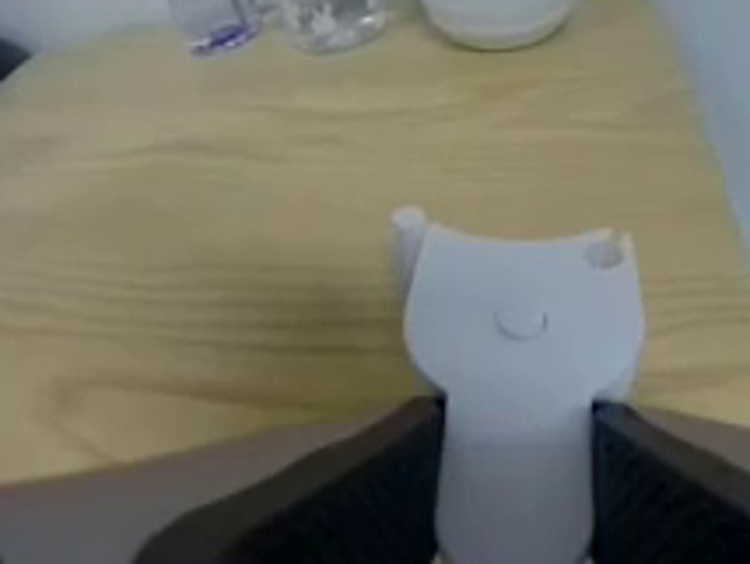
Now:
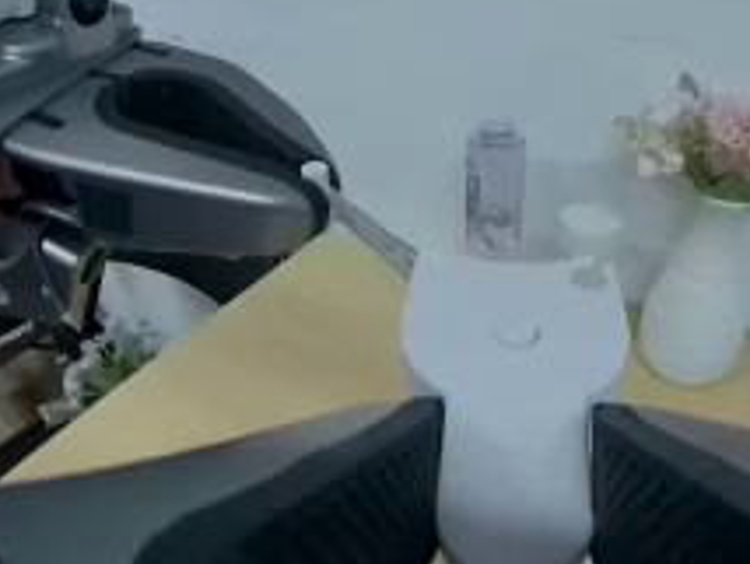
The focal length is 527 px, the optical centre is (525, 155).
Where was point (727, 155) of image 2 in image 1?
out of view
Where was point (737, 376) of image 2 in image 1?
[580, 29]
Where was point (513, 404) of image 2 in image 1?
moved
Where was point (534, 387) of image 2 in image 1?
moved
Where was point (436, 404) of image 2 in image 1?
on the gripper
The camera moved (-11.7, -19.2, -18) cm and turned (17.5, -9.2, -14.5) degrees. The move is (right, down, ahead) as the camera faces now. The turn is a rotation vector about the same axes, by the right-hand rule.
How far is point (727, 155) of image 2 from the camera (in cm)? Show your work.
In image 1: out of view, so can't triangulate
Estimated depth ≈ 39.2 cm
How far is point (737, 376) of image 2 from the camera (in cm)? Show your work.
In image 1: (580, 29)
Lens distortion: too large to triangulate
Estimated depth ≈ 50.8 cm
